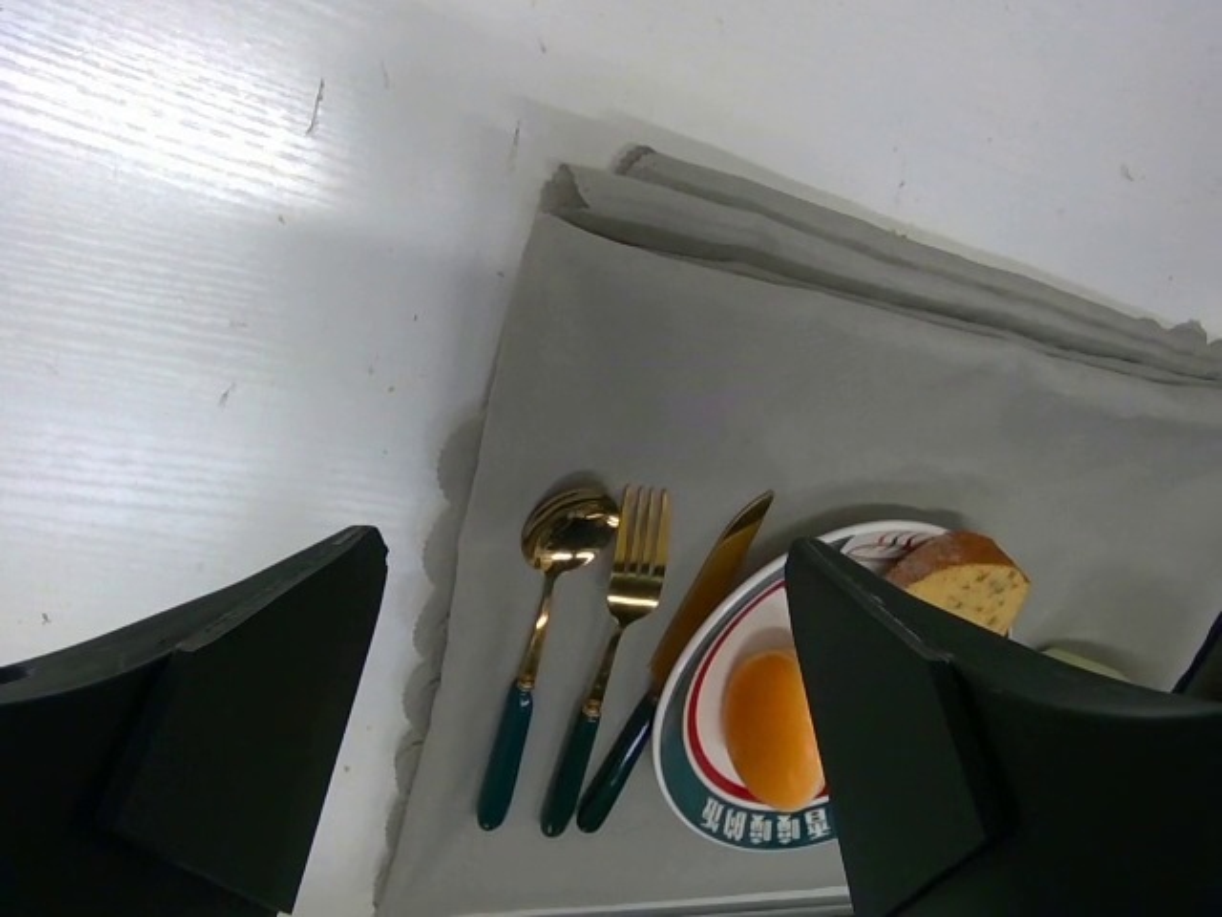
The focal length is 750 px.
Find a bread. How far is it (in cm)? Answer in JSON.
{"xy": [957, 572], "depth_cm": 33.0}
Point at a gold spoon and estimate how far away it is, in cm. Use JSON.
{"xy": [569, 526], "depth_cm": 29.3}
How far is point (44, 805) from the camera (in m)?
0.06
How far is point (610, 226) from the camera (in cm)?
24.8
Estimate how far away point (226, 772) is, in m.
0.09
